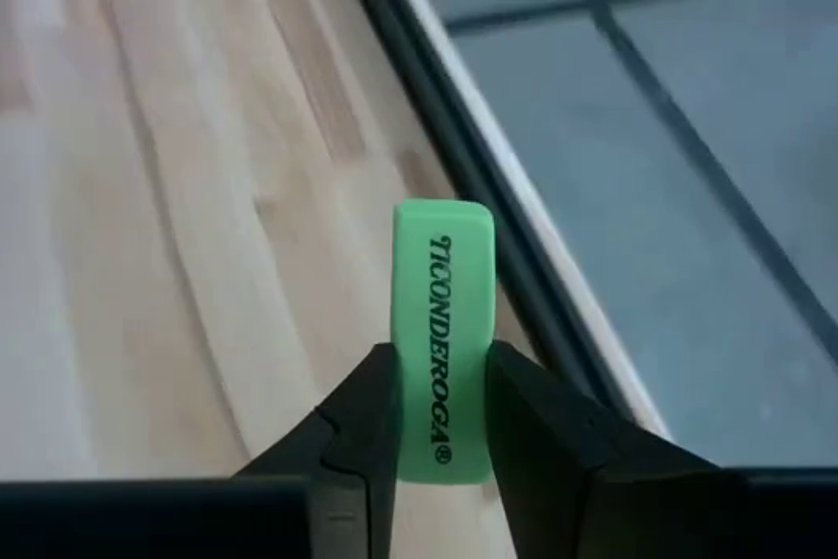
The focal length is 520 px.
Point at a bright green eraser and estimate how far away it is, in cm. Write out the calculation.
Position in the image: (443, 303)
Edge pixels: (444, 199), (444, 483)
Size in the image = 483 - 199 = 284 px
Real size: about 5.5 cm
Depth = focal length * real size / size in the image = 520 * 5.5 / 284 = 10.1 cm
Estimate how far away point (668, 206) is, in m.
1.351
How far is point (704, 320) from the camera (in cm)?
123.3
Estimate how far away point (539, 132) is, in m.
1.396
